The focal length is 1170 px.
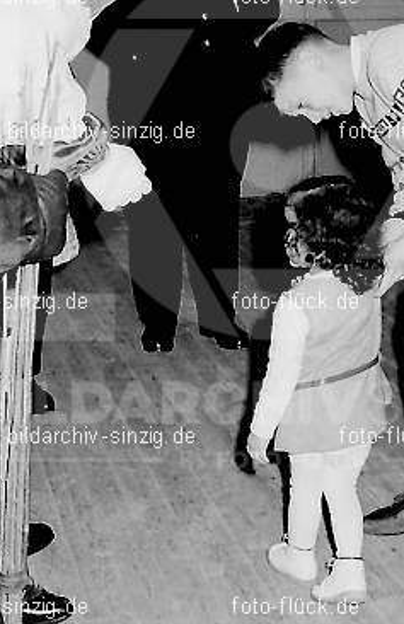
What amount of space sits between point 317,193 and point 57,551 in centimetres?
96

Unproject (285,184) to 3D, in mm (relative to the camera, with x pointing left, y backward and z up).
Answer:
(-414, -5801, 631)

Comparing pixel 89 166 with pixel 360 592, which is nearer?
pixel 89 166

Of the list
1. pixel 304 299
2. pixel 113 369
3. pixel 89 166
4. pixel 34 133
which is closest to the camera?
pixel 34 133

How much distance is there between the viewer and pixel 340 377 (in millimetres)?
2184

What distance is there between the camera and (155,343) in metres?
3.71

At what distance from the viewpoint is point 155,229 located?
368 centimetres

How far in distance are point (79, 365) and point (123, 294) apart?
769mm

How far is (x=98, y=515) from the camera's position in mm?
2670

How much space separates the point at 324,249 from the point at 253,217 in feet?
11.3

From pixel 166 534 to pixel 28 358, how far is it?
1.19 m

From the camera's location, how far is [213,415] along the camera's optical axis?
3.23 meters

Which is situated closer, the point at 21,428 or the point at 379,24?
the point at 21,428

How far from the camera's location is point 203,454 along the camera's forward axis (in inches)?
117

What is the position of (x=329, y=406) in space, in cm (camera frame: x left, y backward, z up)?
(-24, -218, -17)

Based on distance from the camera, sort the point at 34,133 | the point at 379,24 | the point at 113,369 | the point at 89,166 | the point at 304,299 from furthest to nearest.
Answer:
1. the point at 379,24
2. the point at 113,369
3. the point at 304,299
4. the point at 89,166
5. the point at 34,133

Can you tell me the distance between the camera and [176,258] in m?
3.71

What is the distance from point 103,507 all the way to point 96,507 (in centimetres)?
2

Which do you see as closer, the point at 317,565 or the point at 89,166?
the point at 89,166

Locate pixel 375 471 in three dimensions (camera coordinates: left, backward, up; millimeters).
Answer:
(-421, -2860, -384)

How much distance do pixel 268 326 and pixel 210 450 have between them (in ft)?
2.68

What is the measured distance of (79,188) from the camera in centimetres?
525

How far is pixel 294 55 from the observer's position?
212cm
